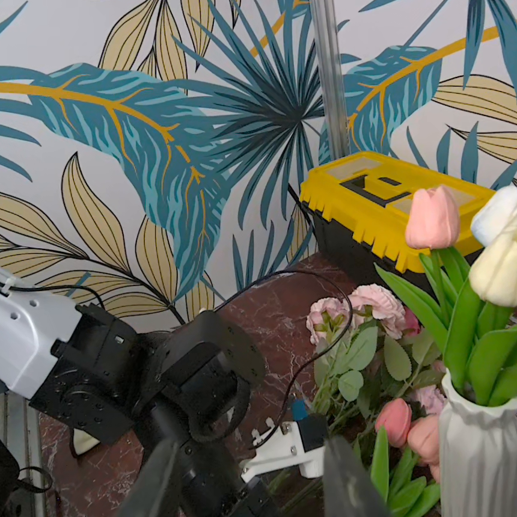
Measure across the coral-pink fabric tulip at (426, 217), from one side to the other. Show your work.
True span ≈ 3.2 cm
Opposite edges: (409, 217), (459, 217)
Span in pixels = 459 − 409 = 50 px
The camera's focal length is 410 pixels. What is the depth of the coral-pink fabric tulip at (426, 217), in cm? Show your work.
Depth = focal length × true span ÷ span in pixels = 410 × 3.2 ÷ 50 = 26.2 cm
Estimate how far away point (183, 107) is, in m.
0.73
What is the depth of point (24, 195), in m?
0.65
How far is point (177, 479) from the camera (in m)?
0.09
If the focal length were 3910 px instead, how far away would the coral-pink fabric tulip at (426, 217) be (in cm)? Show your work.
Depth = focal length × true span ÷ span in pixels = 3910 × 3.2 ÷ 50 = 250.2 cm
